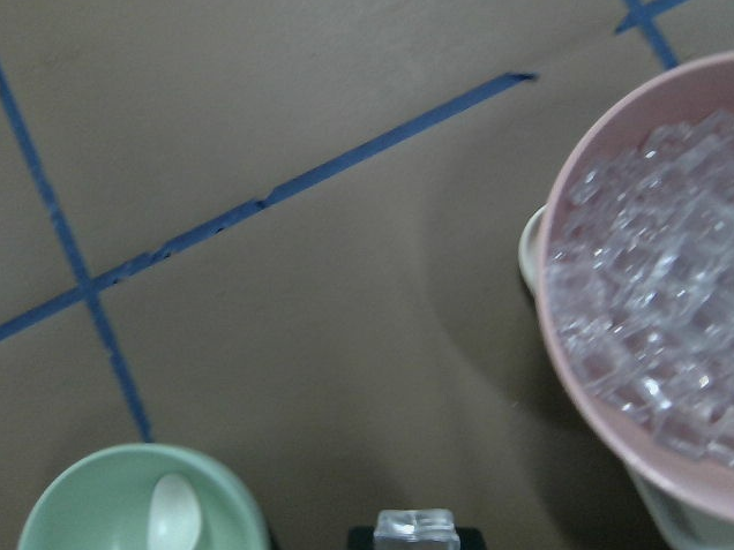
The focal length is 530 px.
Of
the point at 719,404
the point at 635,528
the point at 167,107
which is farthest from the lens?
the point at 167,107

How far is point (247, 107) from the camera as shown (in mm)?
349

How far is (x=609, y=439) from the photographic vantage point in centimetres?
21.5

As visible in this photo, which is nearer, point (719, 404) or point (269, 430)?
point (719, 404)

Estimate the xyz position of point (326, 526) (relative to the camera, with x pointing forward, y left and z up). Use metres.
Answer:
(0.316, 0.024, -0.149)

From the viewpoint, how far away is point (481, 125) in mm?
332

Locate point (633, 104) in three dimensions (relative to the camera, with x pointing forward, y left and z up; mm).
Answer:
(229, -115, 74)

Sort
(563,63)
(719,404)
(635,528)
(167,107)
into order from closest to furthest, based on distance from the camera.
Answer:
(719,404) → (635,528) → (563,63) → (167,107)

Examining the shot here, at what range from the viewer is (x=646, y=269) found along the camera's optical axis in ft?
0.859

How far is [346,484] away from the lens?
1.041 feet

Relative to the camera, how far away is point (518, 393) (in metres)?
0.313

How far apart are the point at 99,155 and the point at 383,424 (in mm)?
257

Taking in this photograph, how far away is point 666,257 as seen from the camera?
26.0cm

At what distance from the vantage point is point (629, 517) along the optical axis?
29.9 cm

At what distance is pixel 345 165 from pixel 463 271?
10.0 centimetres

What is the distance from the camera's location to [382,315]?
32.6cm

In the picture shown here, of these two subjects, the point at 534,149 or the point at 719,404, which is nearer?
the point at 719,404

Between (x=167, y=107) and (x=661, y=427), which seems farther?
(x=167, y=107)

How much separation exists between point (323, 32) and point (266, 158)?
0.092 m

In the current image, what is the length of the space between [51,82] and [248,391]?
9.98 inches

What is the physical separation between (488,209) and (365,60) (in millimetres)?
125

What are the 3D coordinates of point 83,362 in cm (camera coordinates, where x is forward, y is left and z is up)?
(34.3, 18.2, -5.6)

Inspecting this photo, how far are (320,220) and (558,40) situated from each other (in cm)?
18.6
